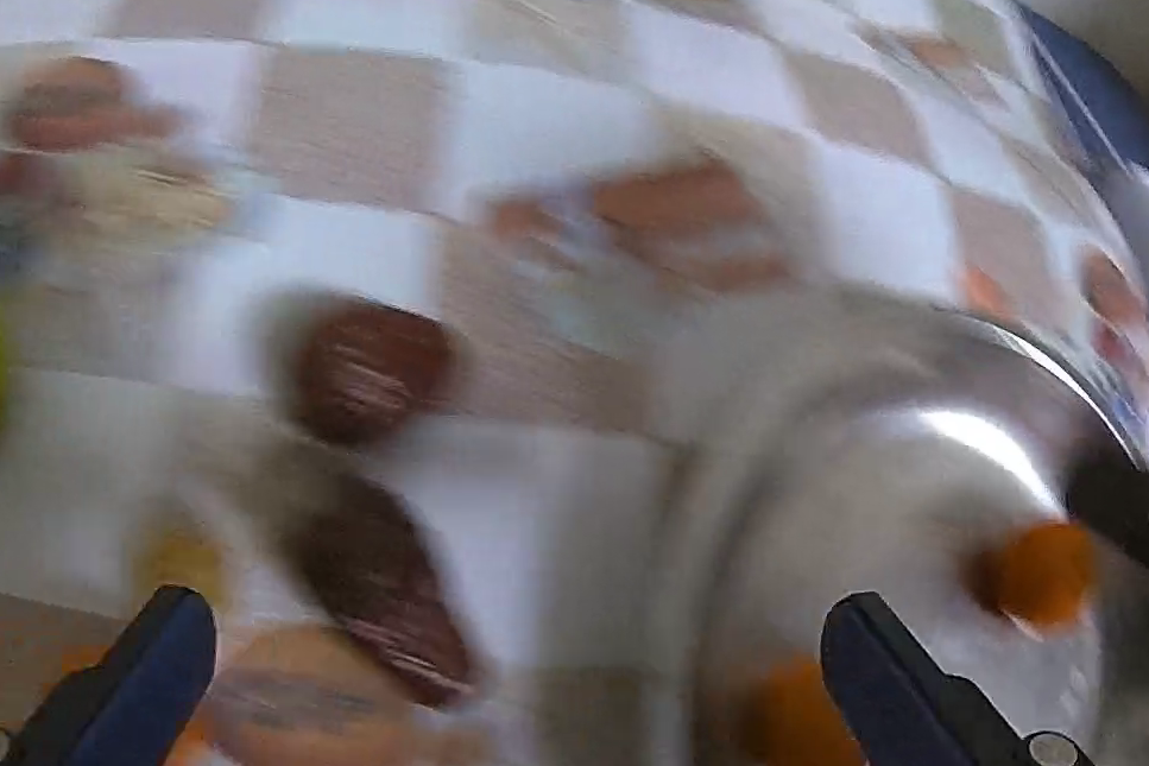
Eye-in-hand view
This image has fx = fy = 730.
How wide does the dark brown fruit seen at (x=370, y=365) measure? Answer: 1.3 inches
